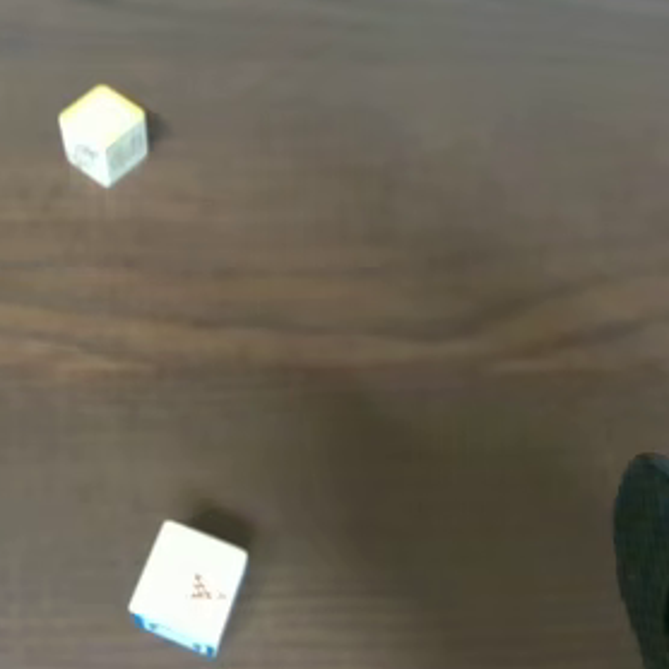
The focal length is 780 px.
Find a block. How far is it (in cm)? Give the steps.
Pixel: (191, 578)
Edges: (145, 571), (232, 606)
Apparent size = √((232 - 145)² + (606 - 571)²) = 94 px
Physical size ≈ 3.0 cm
Distance from the camera = focal length × physical size / apparent size = 780 × 3.0 / 94 = 24.9 cm
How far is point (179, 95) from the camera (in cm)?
41.9
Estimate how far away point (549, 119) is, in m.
0.41
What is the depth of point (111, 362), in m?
0.33
